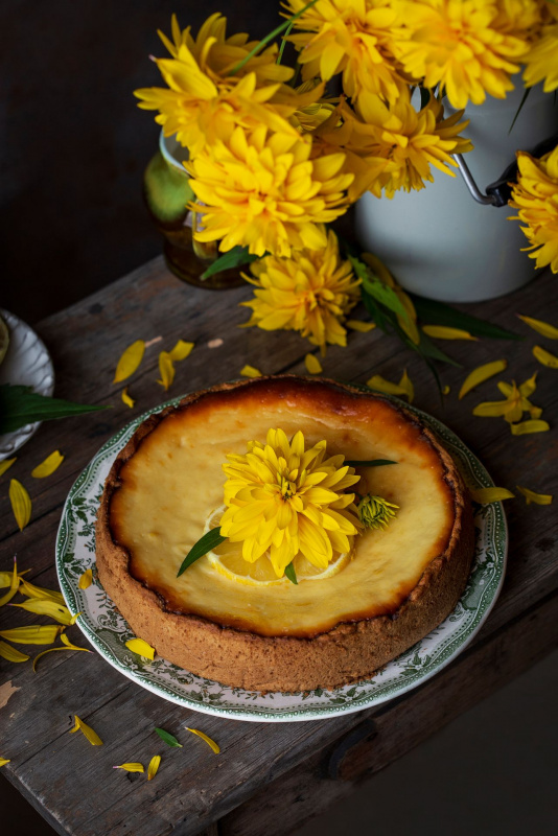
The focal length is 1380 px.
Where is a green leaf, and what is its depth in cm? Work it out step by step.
Pixel: (458, 319)
Edges: (409, 295), (521, 339)
Size in the image = √((521 − 409)² + (339 − 295)²) = 120 px
Actual size ≈ 9.7 cm
Depth = focal length × actual size ÷ size in the image = 1380 × 9.7 ÷ 120 = 111.5 cm
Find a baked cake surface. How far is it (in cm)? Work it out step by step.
Pixel: (282, 611)
Edges: (97, 533), (470, 542)
Size in the image = √((470 − 97)² + (542 − 533)²) = 373 px
Actual size ≈ 24.3 cm
Depth = focal length × actual size ÷ size in the image = 1380 × 24.3 ÷ 373 = 89.9 cm
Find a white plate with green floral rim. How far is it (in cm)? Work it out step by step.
Pixel: (276, 702)
Edges: (66, 599), (489, 611)
Size in the image = √((489 − 66)² + (611 − 599)²) = 423 px
Actual size ≈ 27.9 cm
Depth = focal length × actual size ÷ size in the image = 1380 × 27.9 ÷ 423 = 91.0 cm
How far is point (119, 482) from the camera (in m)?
0.939
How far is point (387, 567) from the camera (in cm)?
89.0
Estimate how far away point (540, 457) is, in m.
1.035
